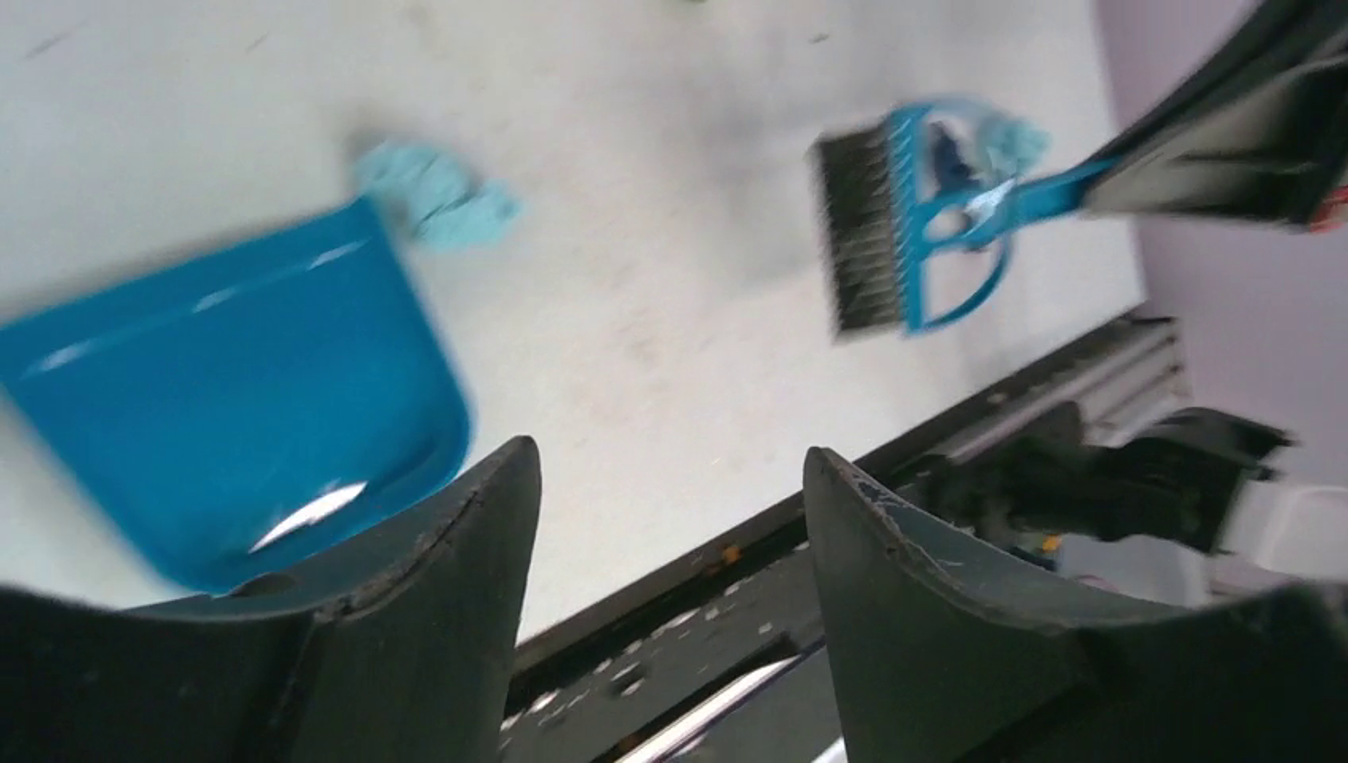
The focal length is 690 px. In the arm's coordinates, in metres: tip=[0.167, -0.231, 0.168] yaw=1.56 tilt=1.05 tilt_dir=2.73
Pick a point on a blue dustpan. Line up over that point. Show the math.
Blue dustpan: at (236, 393)
Where the gripper would land: (460, 443)
Offset right in the image ≈ -0.078 m
Offset up in the image ≈ 0.020 m
Image right, in the arm's axes = (cos(yaw), sin(yaw)) = (cos(1.56), sin(1.56)) = (0.011, 1.000)
Image up, in the arm's axes = (-sin(yaw), cos(yaw)) = (-1.000, 0.011)
Move = offset right × image right + offset up × image up = -0.078 × (0.011, 1.000) + 0.020 × (-1.000, 0.011) = (-0.021, -0.078) m
Target = tip + move = (0.167, -0.231) + (-0.021, -0.078) = (0.146, -0.309) m
Distance to move = √((-0.021)² + (-0.078)²) = 0.081 m
Already lined up (within 0.02 m)? 0.081 ≥ 0.02, so no
